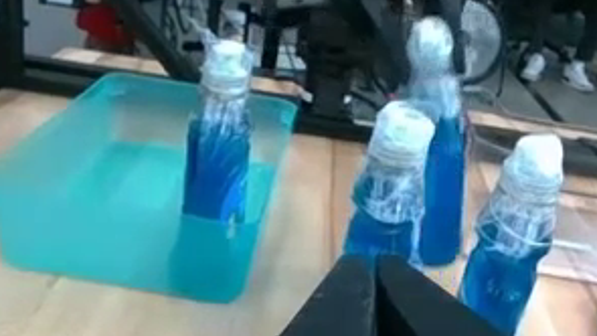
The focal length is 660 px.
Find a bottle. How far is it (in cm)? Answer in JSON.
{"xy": [517, 219], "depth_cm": 33.3}
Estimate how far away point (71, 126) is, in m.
0.55
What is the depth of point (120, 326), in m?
0.41
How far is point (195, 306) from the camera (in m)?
0.44
